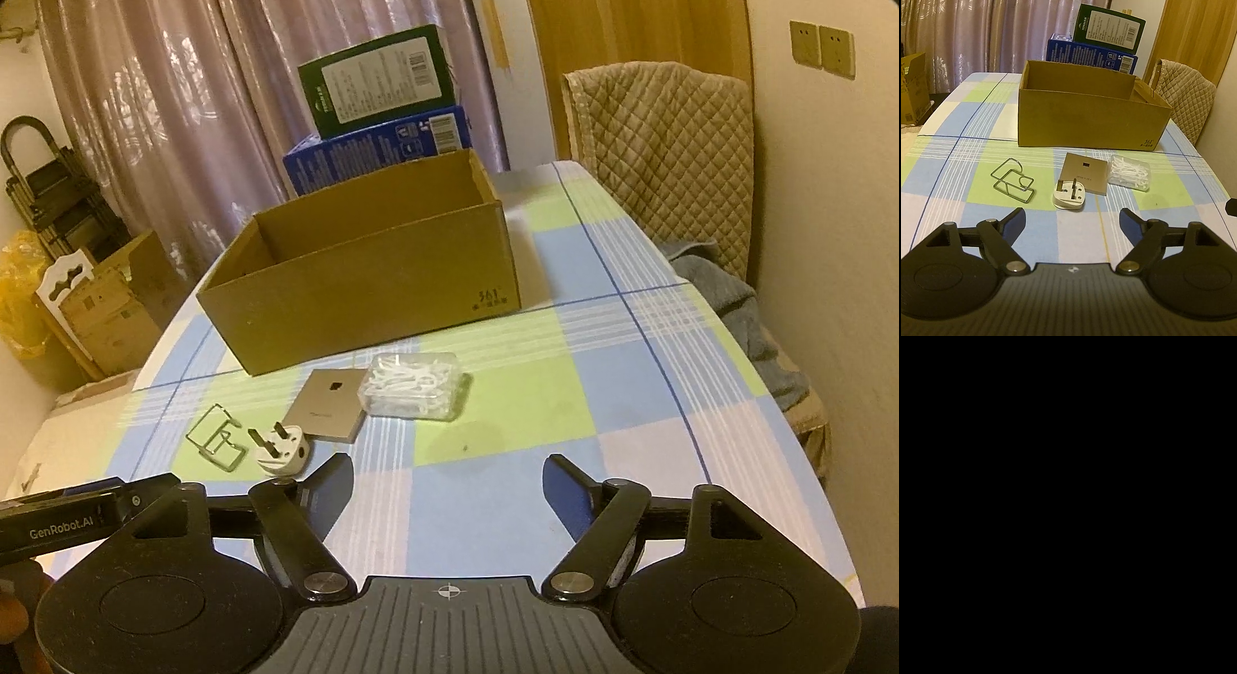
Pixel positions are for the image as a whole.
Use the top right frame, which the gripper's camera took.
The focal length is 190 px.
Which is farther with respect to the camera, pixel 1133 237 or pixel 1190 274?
pixel 1133 237

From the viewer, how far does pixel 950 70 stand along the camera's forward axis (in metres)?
1.31

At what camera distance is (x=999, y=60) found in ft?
4.30

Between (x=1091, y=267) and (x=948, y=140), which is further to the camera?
(x=948, y=140)

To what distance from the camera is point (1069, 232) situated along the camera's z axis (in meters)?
0.27

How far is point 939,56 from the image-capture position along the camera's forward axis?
3.846 feet

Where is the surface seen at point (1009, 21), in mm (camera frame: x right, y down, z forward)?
(-455, -1101, 1101)

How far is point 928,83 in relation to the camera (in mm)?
1325

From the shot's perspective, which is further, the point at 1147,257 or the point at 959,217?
the point at 959,217

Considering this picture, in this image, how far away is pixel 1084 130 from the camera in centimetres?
39.0

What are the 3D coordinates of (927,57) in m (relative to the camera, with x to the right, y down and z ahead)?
(-1.262, -0.963, 1.142)

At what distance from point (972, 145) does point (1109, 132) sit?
0.30m

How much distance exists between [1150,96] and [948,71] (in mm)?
1685

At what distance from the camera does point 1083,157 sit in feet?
1.29

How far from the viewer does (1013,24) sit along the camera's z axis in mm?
1118

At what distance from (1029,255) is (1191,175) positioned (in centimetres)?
42.5

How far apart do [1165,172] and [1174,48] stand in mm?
657
